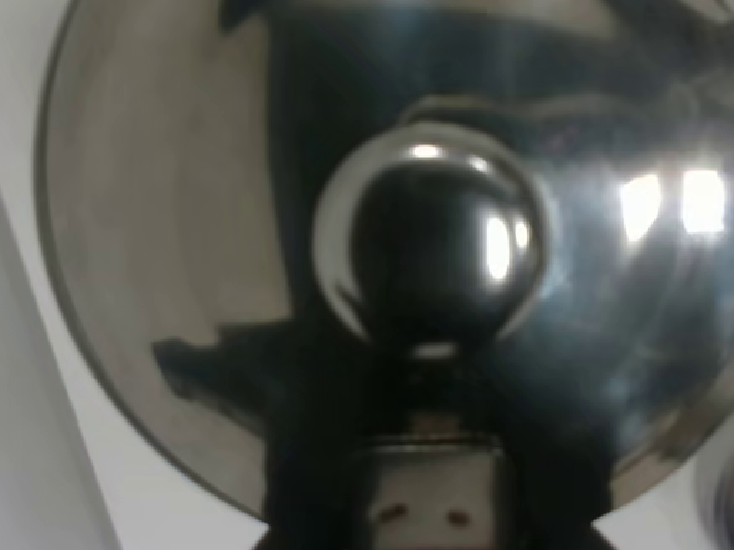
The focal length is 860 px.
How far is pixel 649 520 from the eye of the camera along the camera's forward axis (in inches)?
11.00

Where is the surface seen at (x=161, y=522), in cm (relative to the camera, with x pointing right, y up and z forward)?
(-8.9, -10.7, 38.4)

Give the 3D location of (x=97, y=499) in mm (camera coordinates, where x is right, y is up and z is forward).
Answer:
(-123, -103, 407)

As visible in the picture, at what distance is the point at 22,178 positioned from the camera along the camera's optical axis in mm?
322

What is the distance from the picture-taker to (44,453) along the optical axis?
406mm

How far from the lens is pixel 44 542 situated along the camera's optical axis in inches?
17.03

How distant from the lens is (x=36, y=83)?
0.299 meters

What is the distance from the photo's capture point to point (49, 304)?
0.345 metres

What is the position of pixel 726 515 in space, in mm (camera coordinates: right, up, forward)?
(110, -74, 266)

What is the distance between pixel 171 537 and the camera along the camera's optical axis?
385mm

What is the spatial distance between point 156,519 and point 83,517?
0.054 metres

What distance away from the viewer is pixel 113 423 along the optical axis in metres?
0.365

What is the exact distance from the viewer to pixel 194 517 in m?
0.373

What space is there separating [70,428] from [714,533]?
0.268 metres
